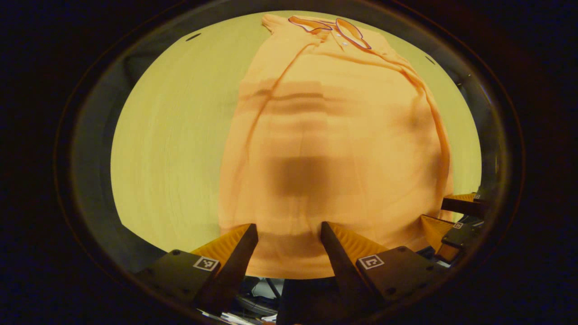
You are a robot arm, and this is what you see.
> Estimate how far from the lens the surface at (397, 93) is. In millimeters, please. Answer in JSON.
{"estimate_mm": 149}
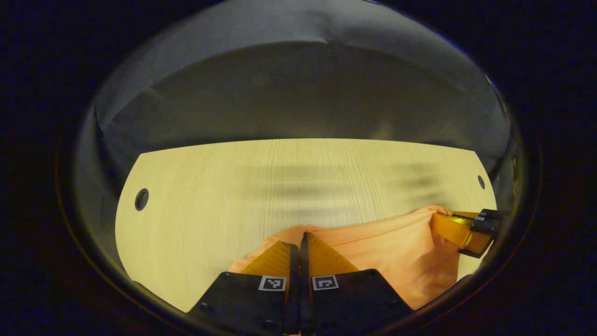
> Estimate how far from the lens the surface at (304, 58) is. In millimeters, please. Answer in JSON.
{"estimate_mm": 188}
